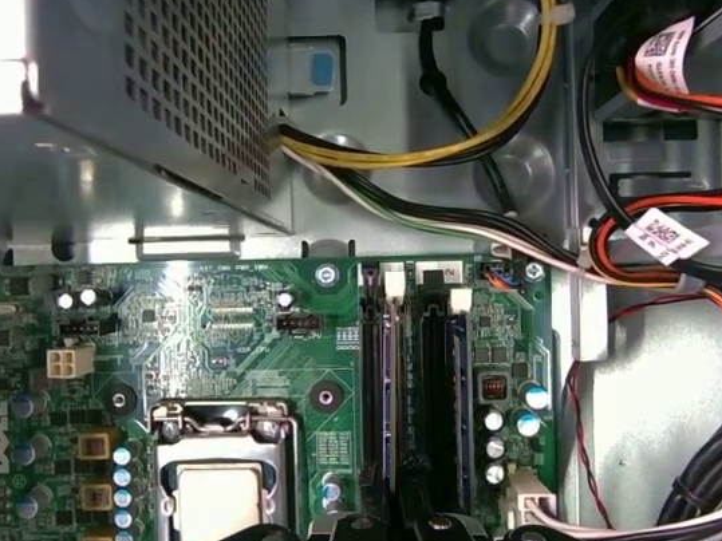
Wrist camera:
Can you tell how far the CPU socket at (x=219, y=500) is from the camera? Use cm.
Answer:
18.2 cm
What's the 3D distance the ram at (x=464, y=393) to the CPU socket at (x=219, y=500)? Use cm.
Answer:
9.4 cm
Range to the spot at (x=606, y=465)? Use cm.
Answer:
19.9 cm
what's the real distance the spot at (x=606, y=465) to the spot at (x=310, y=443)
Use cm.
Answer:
11.2 cm
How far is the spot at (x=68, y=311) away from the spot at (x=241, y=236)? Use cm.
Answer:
6.8 cm
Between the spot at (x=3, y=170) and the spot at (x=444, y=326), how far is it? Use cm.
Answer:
12.8 cm
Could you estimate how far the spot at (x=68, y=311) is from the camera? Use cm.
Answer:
19.0 cm
